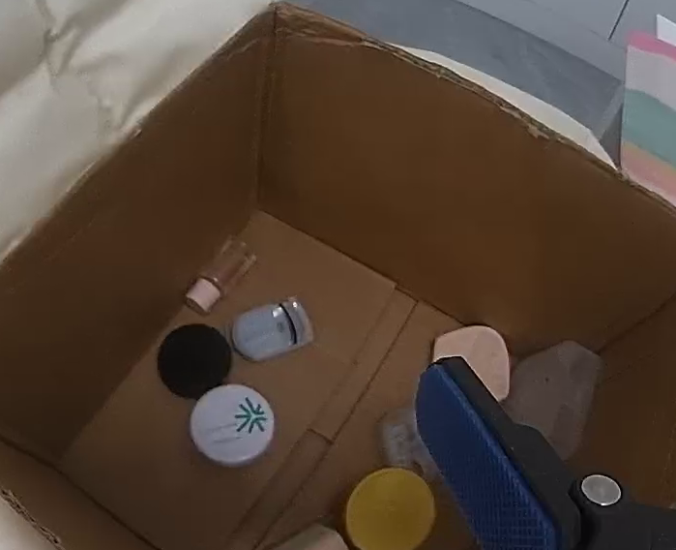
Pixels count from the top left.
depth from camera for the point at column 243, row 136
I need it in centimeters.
Around 39.1 cm.
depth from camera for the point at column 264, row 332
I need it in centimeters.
Around 42.3 cm.
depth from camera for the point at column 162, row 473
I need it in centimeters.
Around 38.1 cm.
